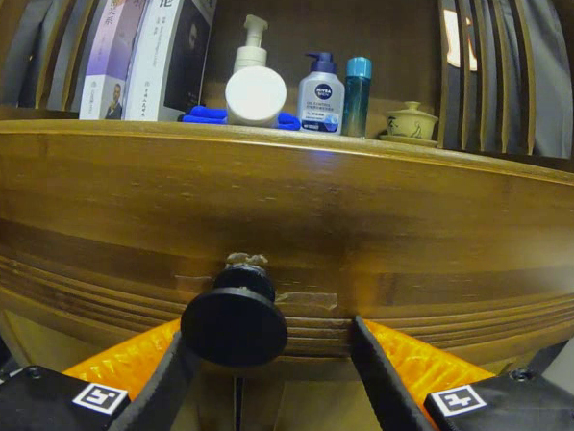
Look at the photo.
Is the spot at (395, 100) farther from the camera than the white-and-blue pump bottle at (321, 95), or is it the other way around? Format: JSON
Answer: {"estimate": "spot at (395, 100)"}
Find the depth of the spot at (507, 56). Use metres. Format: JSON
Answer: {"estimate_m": 0.270}
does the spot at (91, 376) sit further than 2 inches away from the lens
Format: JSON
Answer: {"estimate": true}
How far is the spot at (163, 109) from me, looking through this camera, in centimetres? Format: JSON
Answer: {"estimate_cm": 30.6}
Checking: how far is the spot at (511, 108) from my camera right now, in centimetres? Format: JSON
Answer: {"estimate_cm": 28.2}
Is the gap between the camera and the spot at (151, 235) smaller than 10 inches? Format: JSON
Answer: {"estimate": true}
